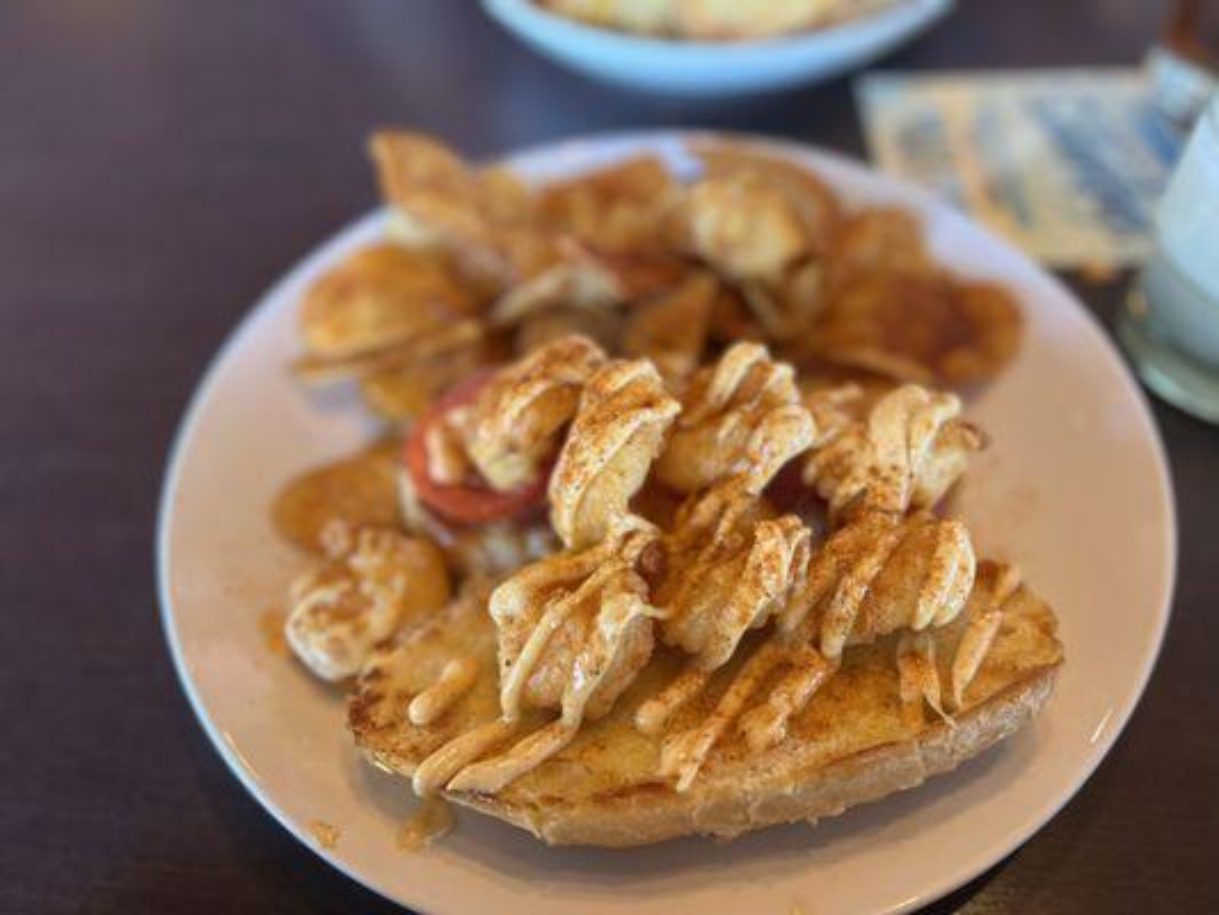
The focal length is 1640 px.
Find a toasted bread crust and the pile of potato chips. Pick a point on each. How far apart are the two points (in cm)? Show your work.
Toasted bread crust: at (735, 781), depth: about 35.7 cm
Pile of potato chips: at (636, 277), depth: about 47.5 cm
Gap in the image plane: about 12.4 cm
Depth gap = 47.5 - 35.7 = 11.8 cm
Total distance = sqrt(gap in the image plane^2 + depth gap^2) = sqrt(12.4^2 + 11.8^2) = 17.1 cm
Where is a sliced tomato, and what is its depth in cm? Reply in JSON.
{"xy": [472, 490], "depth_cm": 42.2}
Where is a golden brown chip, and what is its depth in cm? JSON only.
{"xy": [918, 328], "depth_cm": 47.6}
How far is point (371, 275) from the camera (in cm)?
49.1
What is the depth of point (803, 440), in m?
0.382
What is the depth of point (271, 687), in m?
0.401
